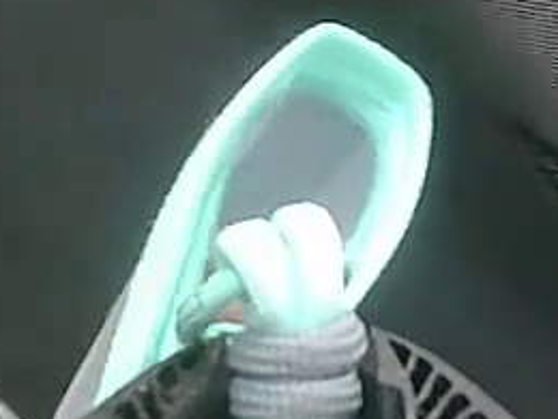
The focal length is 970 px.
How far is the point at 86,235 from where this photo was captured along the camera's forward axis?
405 millimetres

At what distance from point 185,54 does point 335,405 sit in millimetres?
374

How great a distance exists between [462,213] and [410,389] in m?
0.39

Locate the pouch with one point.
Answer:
(318,140)

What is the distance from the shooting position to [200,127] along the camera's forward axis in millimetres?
459

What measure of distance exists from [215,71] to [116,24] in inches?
2.00

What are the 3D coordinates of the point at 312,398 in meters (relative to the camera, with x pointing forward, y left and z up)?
(0.123, -0.004, -0.024)

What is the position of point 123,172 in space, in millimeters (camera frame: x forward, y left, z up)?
(428, 67, 16)

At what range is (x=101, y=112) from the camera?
0.44 m

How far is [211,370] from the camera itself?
0.12 meters

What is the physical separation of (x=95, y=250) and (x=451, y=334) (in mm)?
169

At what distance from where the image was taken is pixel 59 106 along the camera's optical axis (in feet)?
1.42

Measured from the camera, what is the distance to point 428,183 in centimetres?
50.0

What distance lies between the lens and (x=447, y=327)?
45.5cm

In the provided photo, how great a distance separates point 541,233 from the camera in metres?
0.52
